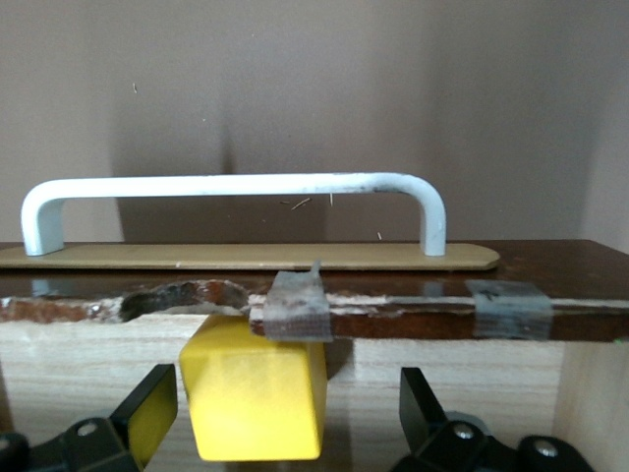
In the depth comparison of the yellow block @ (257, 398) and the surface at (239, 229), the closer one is the yellow block @ (257, 398).
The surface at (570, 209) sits 10.9in from the camera.
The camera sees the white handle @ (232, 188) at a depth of 5.5in.
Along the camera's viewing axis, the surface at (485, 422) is 7.6in out.
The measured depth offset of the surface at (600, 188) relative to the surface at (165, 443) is 2.4in.
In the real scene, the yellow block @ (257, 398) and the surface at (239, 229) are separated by 7.2in, point to point.
